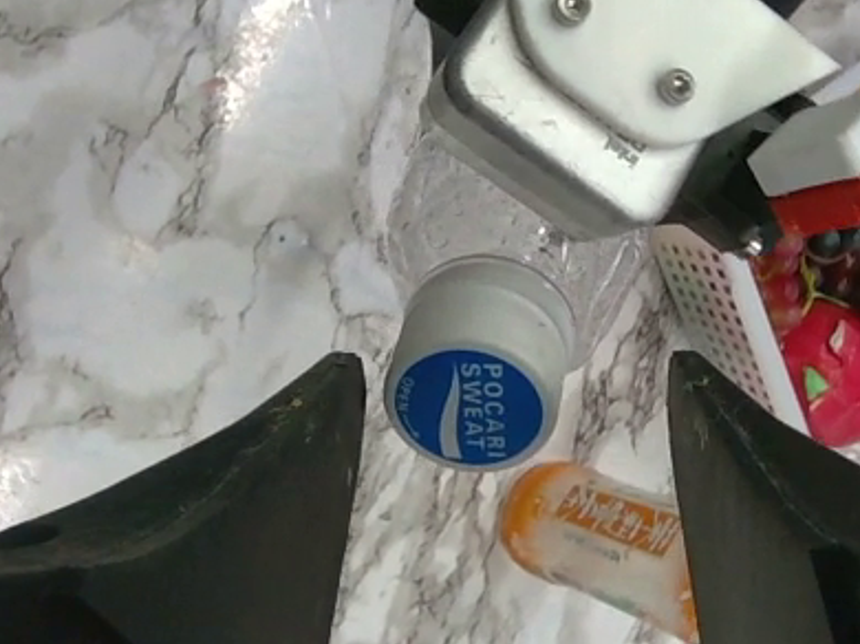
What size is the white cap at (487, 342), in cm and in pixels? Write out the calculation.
True span ≈ 3.6 cm
Opposite edges: (449, 465), (513, 260)
Span in pixels = √((513 - 449)² + (465 - 260)²) = 215 px
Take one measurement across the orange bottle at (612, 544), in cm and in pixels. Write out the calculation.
True span ≈ 5.4 cm
Opposite edges: (590, 594), (636, 491)
Span in pixels = √((636 - 590)² + (594 - 491)²) = 113 px
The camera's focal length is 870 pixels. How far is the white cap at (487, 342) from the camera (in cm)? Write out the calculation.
Depth = focal length × true span / span in pixels = 870 × 3.6 / 215 = 14.6 cm
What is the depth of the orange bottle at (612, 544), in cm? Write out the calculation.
Depth = focal length × true span / span in pixels = 870 × 5.4 / 113 = 41.6 cm
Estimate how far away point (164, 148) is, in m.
0.386
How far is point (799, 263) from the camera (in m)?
0.526
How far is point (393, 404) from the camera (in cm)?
14.3
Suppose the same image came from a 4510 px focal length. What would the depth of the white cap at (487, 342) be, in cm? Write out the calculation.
Depth = focal length × true span / span in pixels = 4510 × 3.6 / 215 = 75.5 cm
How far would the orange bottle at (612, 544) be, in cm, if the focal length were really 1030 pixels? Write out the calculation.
Depth = focal length × true span / span in pixels = 1030 × 5.4 / 113 = 49.2 cm
